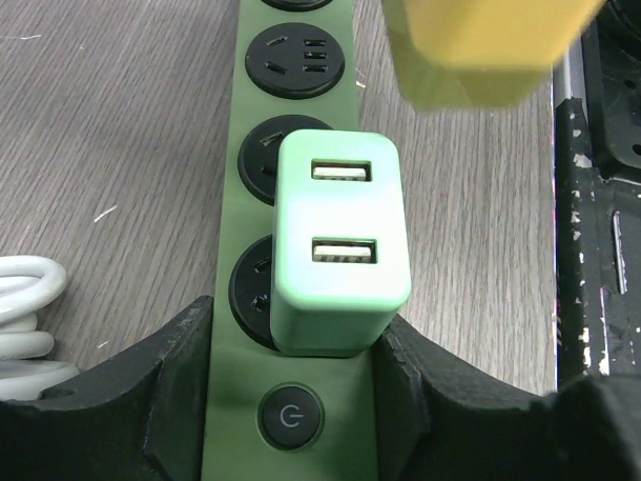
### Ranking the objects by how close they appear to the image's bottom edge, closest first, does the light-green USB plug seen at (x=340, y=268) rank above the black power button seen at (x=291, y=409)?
no

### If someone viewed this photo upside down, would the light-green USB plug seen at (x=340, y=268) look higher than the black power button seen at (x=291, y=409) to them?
no

